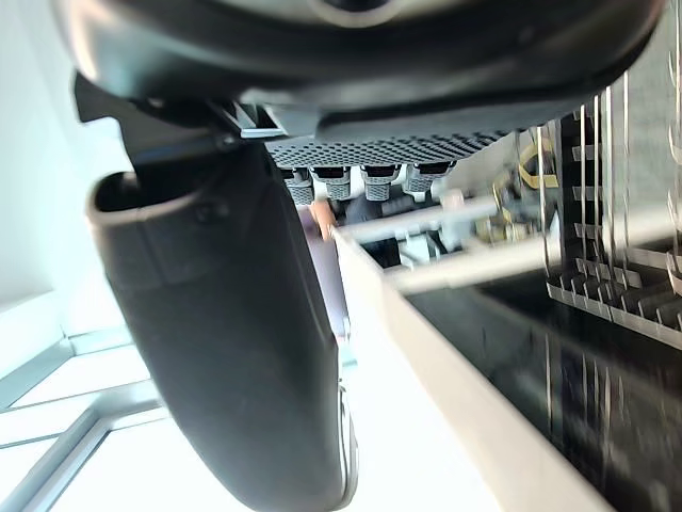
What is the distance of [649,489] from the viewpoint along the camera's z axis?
0.465 feet

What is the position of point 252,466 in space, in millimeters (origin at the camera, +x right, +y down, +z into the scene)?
(-22, 47, 74)

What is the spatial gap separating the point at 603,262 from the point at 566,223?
0.072 m

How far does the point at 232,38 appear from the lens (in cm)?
4.2

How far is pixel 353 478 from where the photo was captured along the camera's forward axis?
3.58 inches

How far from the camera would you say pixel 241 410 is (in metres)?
0.068

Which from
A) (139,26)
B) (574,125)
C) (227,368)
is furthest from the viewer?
(574,125)

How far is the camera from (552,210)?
0.464 m

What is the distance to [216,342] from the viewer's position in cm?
6.0

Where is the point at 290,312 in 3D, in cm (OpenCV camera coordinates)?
(-1.1, 1.0, 6.5)

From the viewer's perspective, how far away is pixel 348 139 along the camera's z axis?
0.212ft

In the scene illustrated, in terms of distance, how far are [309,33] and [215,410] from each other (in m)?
0.069

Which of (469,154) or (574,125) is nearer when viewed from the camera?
(469,154)

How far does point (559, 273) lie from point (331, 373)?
484 millimetres

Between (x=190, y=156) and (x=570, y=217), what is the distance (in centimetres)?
52.7

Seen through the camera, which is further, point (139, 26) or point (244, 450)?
point (244, 450)

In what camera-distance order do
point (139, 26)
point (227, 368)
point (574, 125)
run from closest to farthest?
point (139, 26) → point (227, 368) → point (574, 125)

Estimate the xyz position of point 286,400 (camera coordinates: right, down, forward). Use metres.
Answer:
(-0.013, 0.030, 0.068)

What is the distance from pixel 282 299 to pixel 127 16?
4.7cm

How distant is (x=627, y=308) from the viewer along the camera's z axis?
34.6 centimetres

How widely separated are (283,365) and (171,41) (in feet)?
0.184

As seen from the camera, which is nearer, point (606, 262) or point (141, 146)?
point (141, 146)

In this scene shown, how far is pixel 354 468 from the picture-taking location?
0.094 meters
